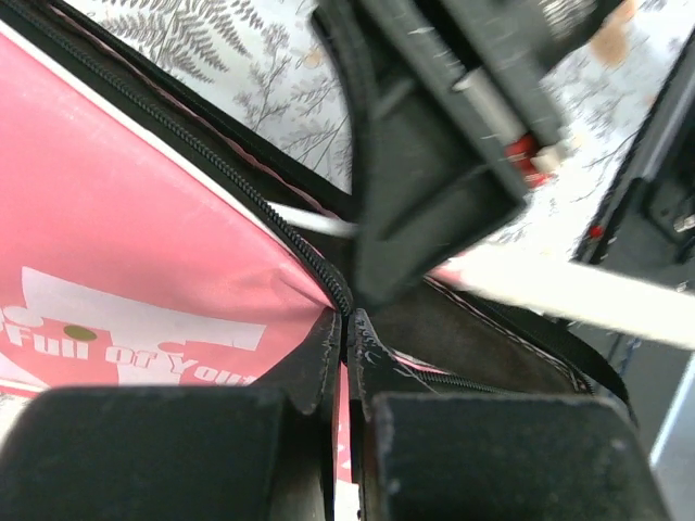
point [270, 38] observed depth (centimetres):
27.7
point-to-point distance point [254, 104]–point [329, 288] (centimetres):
17.8
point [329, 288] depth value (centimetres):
14.4
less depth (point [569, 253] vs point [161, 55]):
point [161, 55]
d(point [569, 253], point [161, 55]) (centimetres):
32.1
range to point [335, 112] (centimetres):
28.6
